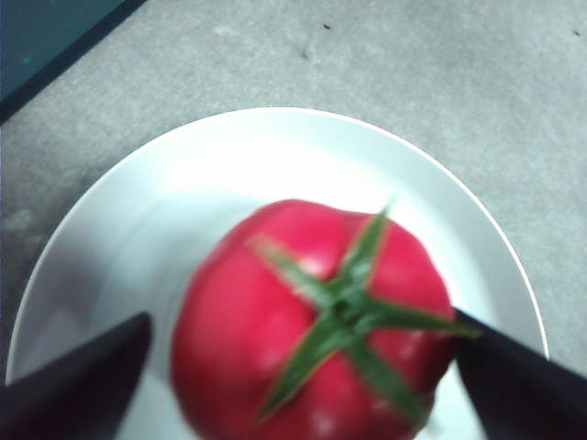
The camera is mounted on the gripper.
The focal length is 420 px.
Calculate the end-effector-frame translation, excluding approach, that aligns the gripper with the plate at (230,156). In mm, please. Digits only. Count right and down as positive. (-31, -35)
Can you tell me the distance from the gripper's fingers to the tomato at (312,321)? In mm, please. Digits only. 32
